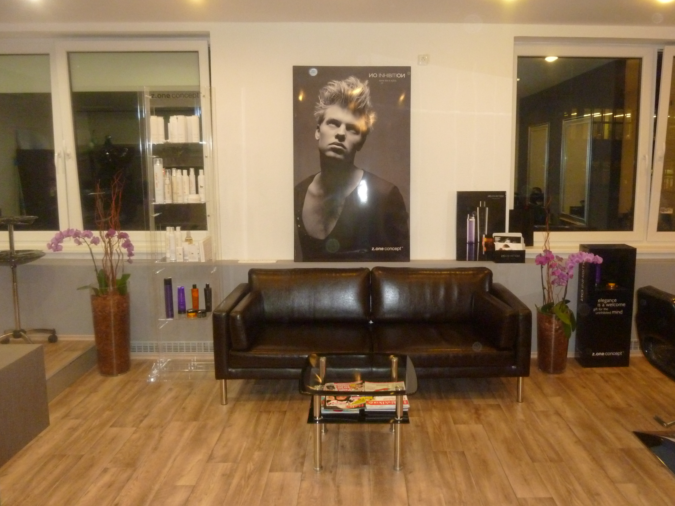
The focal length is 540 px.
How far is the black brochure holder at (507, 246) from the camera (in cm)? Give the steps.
Opposite edges: (494, 247), (524, 247)
Real size ≈ 24.1 cm
Size in pixels = 524 - 494 = 30 px
Distance = focal length * real size / size in pixels = 540 * 24.1 / 30 = 433.8 cm
